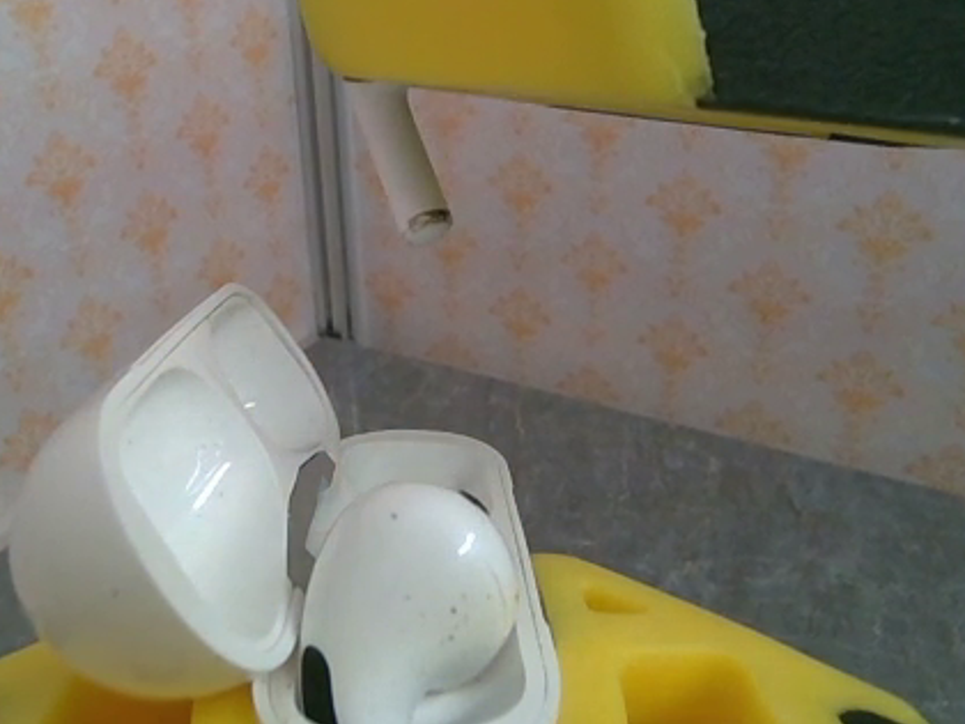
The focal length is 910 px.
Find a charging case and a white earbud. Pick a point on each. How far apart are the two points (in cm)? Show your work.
Charging case: pixel (148, 543), depth: about 5.2 cm
White earbud: pixel (414, 584), depth: about 6.1 cm
Offset in the image plane: about 1.6 cm
Depth offset = 6.1 - 5.2 = 0.9 cm
Distance = sqrt(offset in the image plane^2 + depth offset^2) = sqrt(1.6^2 + 0.9^2) = 1.8 cm
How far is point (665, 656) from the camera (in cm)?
6.7
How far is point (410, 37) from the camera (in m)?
0.077
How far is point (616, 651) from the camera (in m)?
0.066
